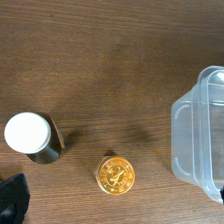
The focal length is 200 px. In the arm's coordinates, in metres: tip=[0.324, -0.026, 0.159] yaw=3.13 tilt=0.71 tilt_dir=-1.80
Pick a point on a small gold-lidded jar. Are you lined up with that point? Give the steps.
Small gold-lidded jar: at (114, 174)
Spot straight below the gripper: (104, 171)
Offset right in the image ≈ 0.011 m
Offset up in the image ≈ -0.003 m
Image right, in the arm's axes = (cos(yaw), sin(yaw)) = (cos(3.13), sin(3.13)) = (-1.000, 0.012)
Image up, in the arm's axes = (-sin(yaw), cos(yaw)) = (-0.012, -1.000)
Move = offset right * image right + offset up * image up = 0.011 * (-1.000, 0.012) + (-0.003) * (-0.012, -1.000) = (-0.011, 0.003) m
New position = tip + move = (0.324, -0.026) + (-0.011, 0.003) = (0.313, -0.023) m
Length of the move = sqrt((-0.011)^2 + 0.003^2) = 0.011 m
Lined up (within 0.02 m)? 0.011 < 0.02, so yes
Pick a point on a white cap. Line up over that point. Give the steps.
White cap: at (29, 135)
Spot straight below the gripper: (104, 171)
Offset right in the image ≈ -0.060 m
Offset up in the image ≈ 0.027 m
Image right, in the arm's axes = (cos(yaw), sin(yaw)) = (cos(3.13), sin(3.13)) = (-1.000, 0.012)
Image up, in the arm's axes = (-sin(yaw), cos(yaw)) = (-0.012, -1.000)
Move = offset right * image right + offset up * image up = -0.060 * (-1.000, 0.012) + 0.027 * (-0.012, -1.000) = (0.060, -0.028) m
New position = tip + move = (0.324, -0.026) + (0.060, -0.028) = (0.384, -0.054) m
Length of the move = sqrt(0.060^2 + (-0.028)^2) = 0.066 m
Lined up before moving (within 0.02 m)? 0.066 >= 0.02, so no
